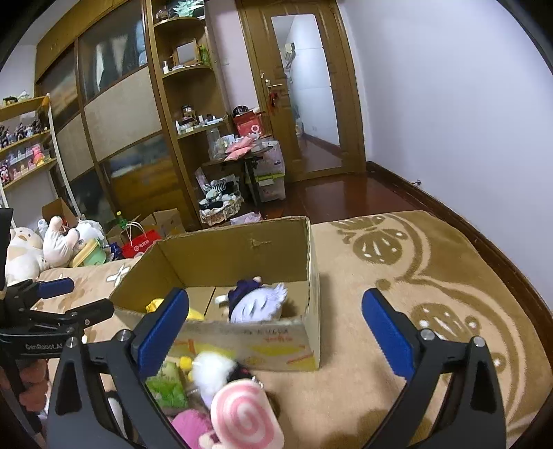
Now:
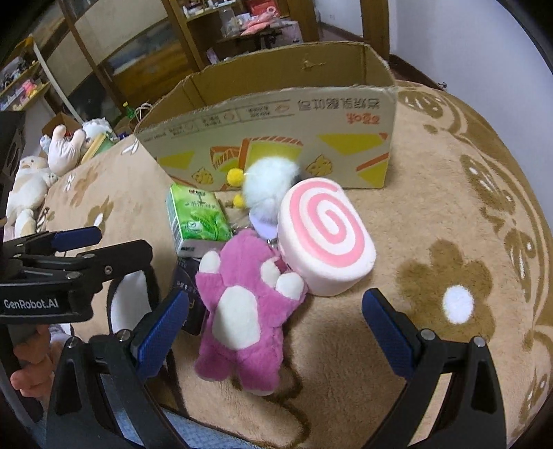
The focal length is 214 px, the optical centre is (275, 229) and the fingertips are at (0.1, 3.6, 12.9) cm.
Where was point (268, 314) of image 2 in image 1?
out of view
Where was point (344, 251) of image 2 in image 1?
[254, 441]
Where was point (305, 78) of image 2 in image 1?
[254, 257]
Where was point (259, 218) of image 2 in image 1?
[204, 396]
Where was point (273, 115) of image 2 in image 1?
[204, 333]
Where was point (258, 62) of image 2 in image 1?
[212, 238]
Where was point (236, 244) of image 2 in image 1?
[182, 421]
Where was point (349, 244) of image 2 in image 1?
[259, 436]
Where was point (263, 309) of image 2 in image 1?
out of view
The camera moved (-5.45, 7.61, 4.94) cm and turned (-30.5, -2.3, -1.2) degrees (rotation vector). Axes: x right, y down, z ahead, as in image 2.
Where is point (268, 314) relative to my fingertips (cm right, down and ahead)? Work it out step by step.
In image 1: out of view, so can't triangulate
Depth ≈ 13.1 cm
Right of the camera ≈ -0.5 cm
Down from the camera ≈ 5.6 cm
From the fingertips = (right, down, depth) - fingertips = (-0.5, 5.6, 13.1) - (0.1, 3.6, 12.9) = (-0.6, 2.0, 0.2) cm
Between the fingers? no
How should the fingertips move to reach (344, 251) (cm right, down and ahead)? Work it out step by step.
In image 1: (254, 441)
Lens distortion: too large to triangulate
Depth ≈ 12.3 cm
Right of the camera = (x - centre x) · depth / focal length = (344 - 275) · 12.3 / 214 = 4.0 cm
Down from the camera = (y - centre y) · depth / focal length = (251 - 229) · 12.3 / 214 = 1.3 cm
From the fingertips = (right, down, depth) - fingertips = (4.0, 1.3, 12.3) - (0.1, 3.6, 12.9) = (3.9, -2.3, -0.6) cm
Between the fingers? no
